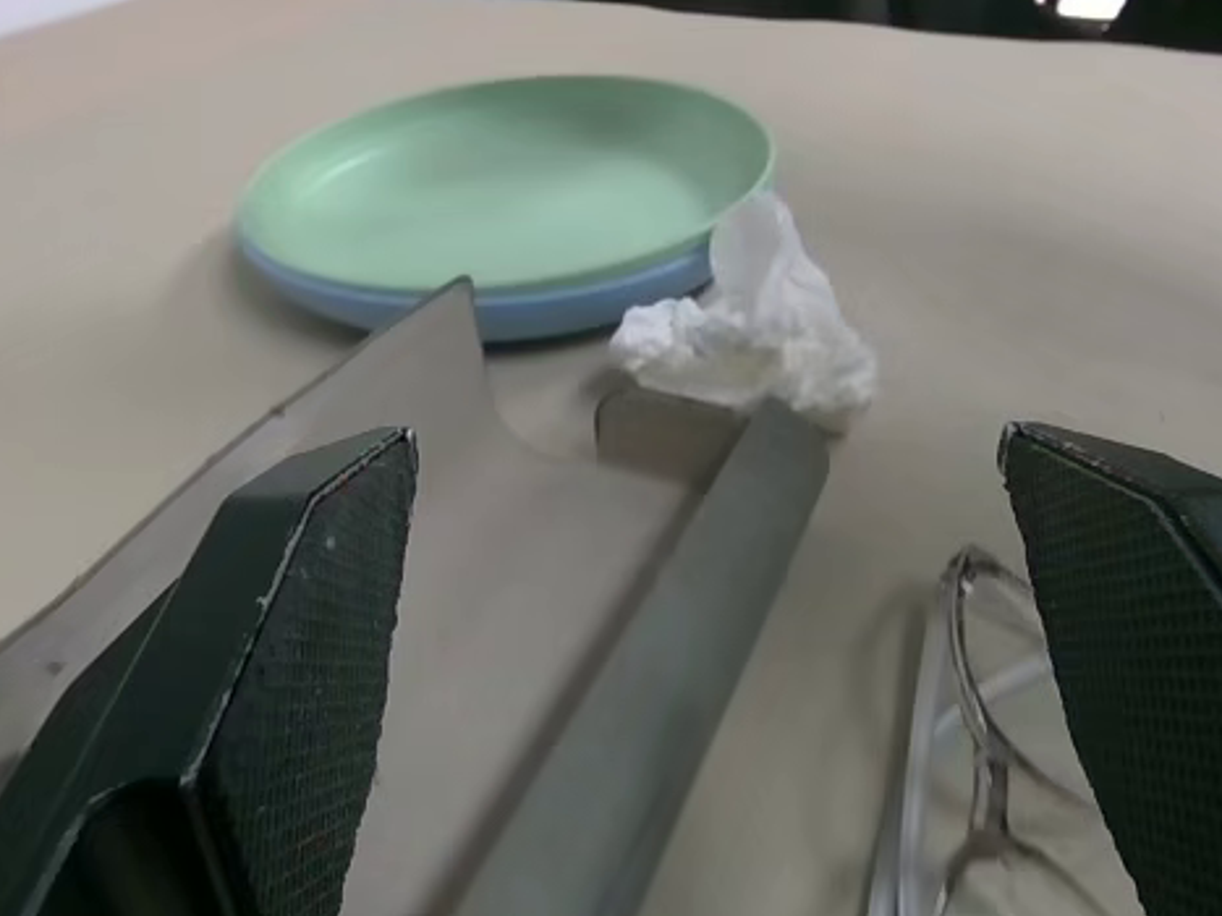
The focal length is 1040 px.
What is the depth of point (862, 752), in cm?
19.3
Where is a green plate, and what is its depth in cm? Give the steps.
Location: (529, 184)
Opposite edges: (245, 197), (770, 170)
Span in pixels = sqrt((770 - 245)^2 + (197 - 170)^2) = 526 px
True span ≈ 19.8 cm
Distance from the camera = focal length * true span / span in pixels = 1040 * 19.8 / 526 = 39.1 cm
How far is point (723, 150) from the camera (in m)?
0.42
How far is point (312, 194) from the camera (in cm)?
42.3
